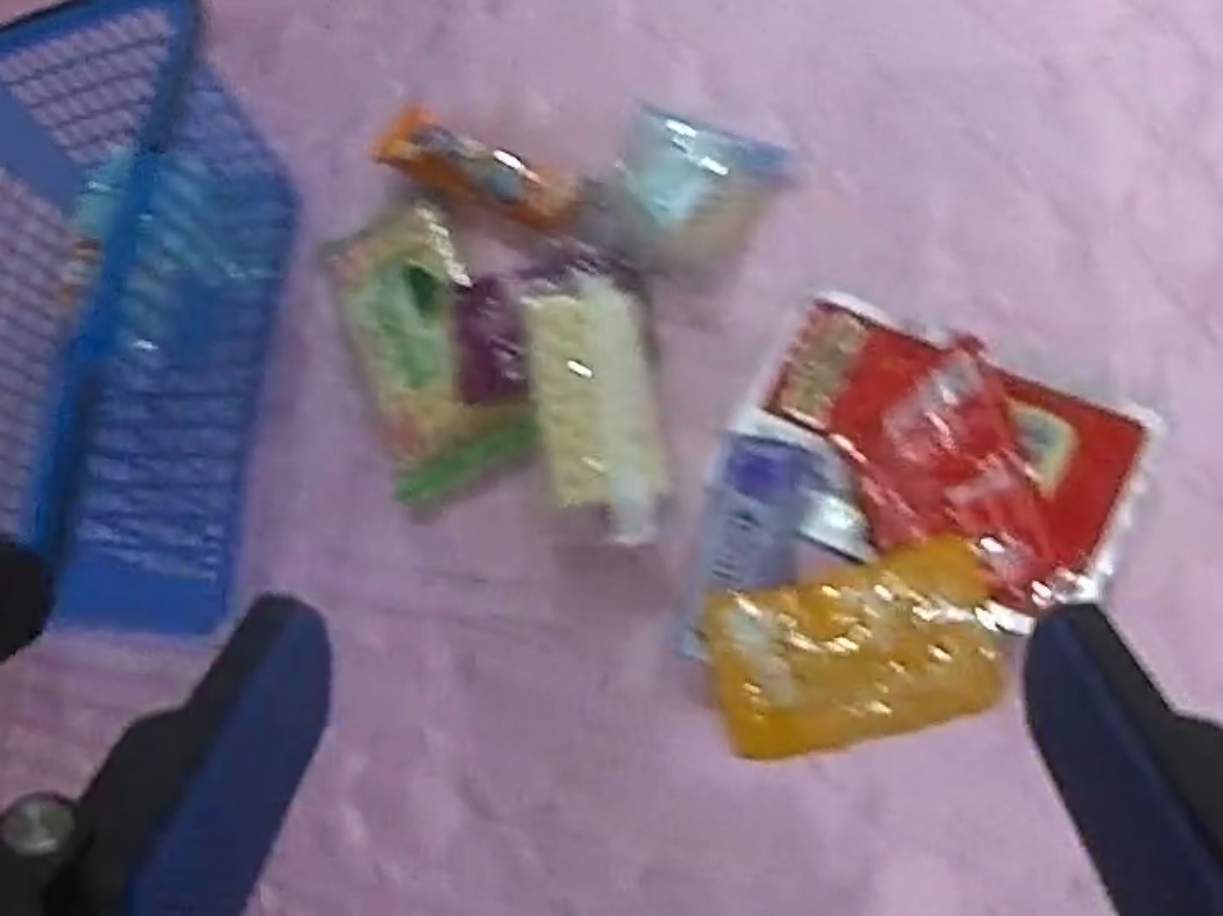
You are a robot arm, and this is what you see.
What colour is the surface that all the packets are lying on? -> The surface is a pale pink.
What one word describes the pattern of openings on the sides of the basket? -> Grid
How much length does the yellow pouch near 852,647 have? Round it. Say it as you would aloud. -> nine centimetres
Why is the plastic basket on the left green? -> It's actually blue.
